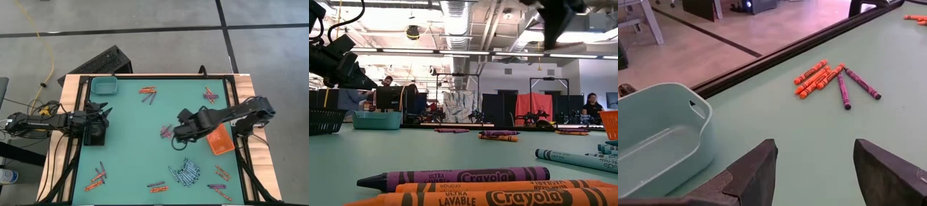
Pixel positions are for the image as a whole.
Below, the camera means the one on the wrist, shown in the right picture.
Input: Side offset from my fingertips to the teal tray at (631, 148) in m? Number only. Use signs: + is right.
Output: -0.196
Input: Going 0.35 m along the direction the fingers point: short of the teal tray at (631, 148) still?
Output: No.
